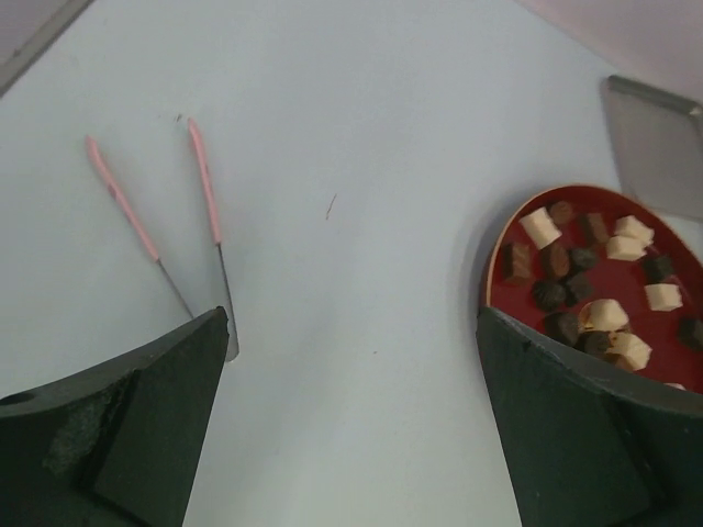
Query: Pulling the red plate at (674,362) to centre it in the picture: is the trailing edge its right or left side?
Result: right
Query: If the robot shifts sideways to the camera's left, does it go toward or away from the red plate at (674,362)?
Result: away from
